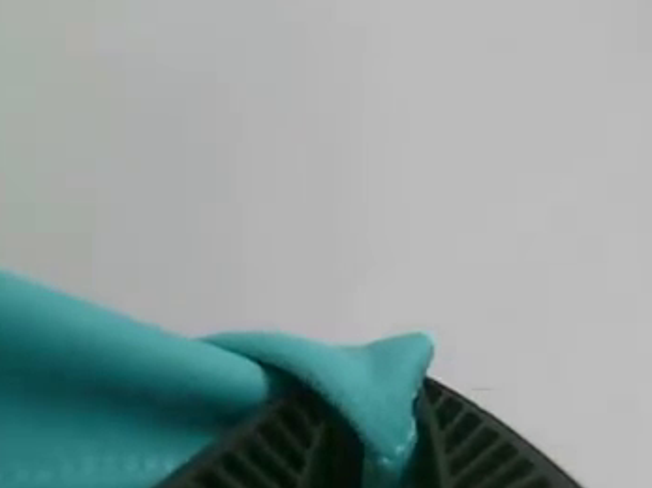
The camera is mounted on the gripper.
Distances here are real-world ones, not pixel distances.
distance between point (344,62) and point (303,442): 208 millimeters
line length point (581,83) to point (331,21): 94 millimeters
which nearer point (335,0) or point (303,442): point (303,442)
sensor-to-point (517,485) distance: 101 millimeters
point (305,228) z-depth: 306 millimeters
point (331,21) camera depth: 302 millimeters
